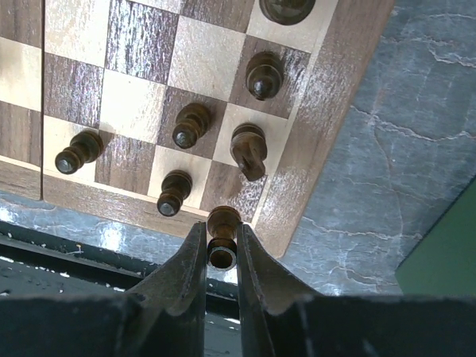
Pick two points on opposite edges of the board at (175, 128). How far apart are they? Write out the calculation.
True size ≈ 14.8 cm
Endpoints: (43, 128), (338, 128)
Apparent size = 338 - 43 = 295 px
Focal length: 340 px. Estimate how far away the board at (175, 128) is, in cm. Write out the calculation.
Distance = focal length * true size / apparent size = 340 * 14.8 / 295 = 17.1 cm
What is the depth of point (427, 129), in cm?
18.5
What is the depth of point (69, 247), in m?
0.26
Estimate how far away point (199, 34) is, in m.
0.15
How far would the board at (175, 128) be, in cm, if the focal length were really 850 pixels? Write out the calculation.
Distance = focal length * true size / apparent size = 850 * 14.8 / 295 = 42.6 cm
